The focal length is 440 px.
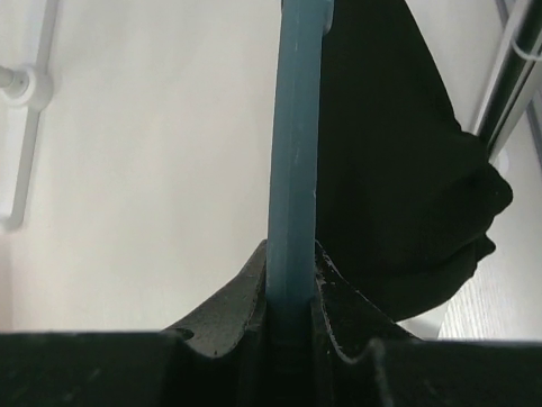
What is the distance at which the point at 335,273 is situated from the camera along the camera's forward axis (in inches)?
4.38

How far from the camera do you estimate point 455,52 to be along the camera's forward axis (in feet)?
1.51

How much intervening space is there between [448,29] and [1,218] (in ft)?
1.88

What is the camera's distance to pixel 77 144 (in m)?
0.56

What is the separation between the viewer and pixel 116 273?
0.52m

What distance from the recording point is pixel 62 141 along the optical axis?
0.57 meters

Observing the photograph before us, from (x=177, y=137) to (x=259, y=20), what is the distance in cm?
17.2

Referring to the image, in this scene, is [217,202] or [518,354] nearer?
[518,354]

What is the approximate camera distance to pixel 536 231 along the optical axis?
0.41m

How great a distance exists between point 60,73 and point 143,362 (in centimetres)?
63.7

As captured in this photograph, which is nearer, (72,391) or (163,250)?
(72,391)

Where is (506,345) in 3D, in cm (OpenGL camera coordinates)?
(1.8, -1.1, -3.3)

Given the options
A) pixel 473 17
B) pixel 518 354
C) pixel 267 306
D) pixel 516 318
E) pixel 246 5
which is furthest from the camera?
pixel 246 5

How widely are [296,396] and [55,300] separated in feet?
1.72

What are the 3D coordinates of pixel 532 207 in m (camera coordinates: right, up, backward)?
(0.260, -0.004, -0.419)

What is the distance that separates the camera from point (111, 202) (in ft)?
1.76

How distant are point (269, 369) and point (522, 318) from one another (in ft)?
1.31

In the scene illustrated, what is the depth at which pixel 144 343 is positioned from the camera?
0.117ft

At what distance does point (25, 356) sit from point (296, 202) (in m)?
0.06

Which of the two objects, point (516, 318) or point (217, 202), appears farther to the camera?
point (217, 202)

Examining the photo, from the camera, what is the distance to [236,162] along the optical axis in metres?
0.50

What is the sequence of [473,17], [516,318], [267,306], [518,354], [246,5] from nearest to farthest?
[518,354], [267,306], [516,318], [473,17], [246,5]

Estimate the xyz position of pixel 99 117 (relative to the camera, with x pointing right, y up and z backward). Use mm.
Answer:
(-213, 108, -560)
